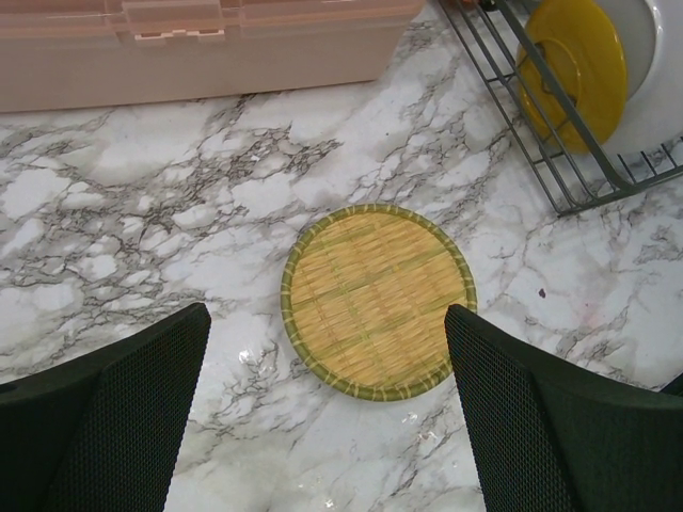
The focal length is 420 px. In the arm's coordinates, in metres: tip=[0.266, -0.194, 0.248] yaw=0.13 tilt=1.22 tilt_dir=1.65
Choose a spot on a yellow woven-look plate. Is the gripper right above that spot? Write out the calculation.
Yellow woven-look plate: pixel (374, 277)
Going straight down, the gripper lands at: (302, 369)
Error right in the image ≈ 0.063 m
Error up in the image ≈ 0.083 m
Image right, in the arm's axes = (cos(yaw), sin(yaw)) = (cos(0.13), sin(0.13)) = (0.992, 0.130)
Image up, in the arm's axes = (-sin(yaw), cos(yaw)) = (-0.130, 0.992)
Move = error right × image right + error up × image up = 0.063 × (0.992, 0.130) + 0.083 × (-0.130, 0.992) = (0.052, 0.091) m
Target = tip + move = (0.266, -0.194) + (0.052, 0.091) = (0.318, -0.103) m
Distance to move = √(0.052² + 0.091²) = 0.105 m
Lined up (within 0.02 m)? 0.105 ≥ 0.02, so no
